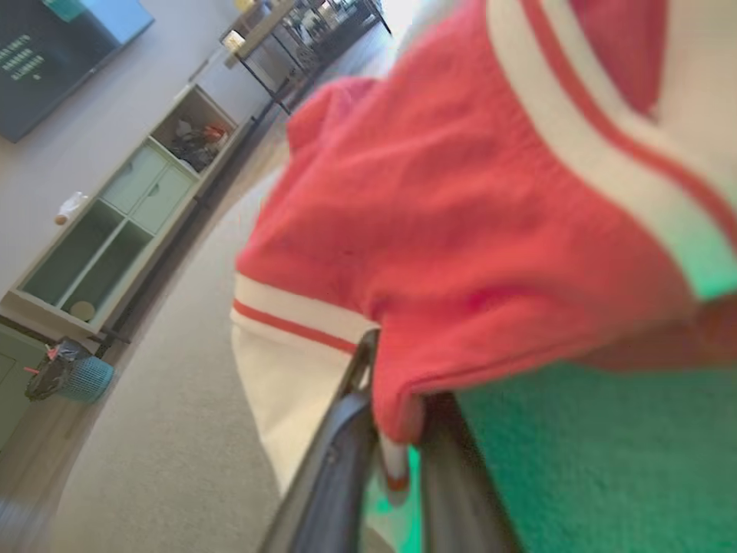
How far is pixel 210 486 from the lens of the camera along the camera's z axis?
185mm

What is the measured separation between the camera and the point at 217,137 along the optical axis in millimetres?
2539

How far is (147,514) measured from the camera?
216 millimetres

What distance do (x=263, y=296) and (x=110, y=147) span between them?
8.991 feet

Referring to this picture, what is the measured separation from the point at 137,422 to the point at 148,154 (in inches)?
87.55

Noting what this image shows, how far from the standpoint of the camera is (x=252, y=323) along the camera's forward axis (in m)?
0.123

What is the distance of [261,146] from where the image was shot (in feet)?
8.474

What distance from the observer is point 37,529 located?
1306 mm

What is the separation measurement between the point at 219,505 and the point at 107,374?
6.408ft

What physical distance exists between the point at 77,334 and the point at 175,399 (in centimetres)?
205.7

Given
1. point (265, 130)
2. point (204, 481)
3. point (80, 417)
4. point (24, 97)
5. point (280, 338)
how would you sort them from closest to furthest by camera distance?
point (280, 338)
point (204, 481)
point (80, 417)
point (24, 97)
point (265, 130)

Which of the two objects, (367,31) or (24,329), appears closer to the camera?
(24,329)

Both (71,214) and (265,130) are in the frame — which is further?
(265,130)

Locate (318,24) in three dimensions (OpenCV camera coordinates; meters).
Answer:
(-0.350, -1.767, 2.812)

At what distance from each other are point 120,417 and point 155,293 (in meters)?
2.024

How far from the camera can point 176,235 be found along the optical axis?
8.291 ft

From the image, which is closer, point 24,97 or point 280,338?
point 280,338

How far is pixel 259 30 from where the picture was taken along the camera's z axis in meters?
1.933

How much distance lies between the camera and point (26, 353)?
2397 millimetres

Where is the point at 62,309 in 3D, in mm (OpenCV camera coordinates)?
(-1426, 153, 1805)

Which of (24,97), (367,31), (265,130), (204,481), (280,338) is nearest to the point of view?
(280,338)

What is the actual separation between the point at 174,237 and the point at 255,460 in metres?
2.643

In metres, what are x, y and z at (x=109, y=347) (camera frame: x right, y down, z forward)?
(-1.391, 0.383, 2.065)
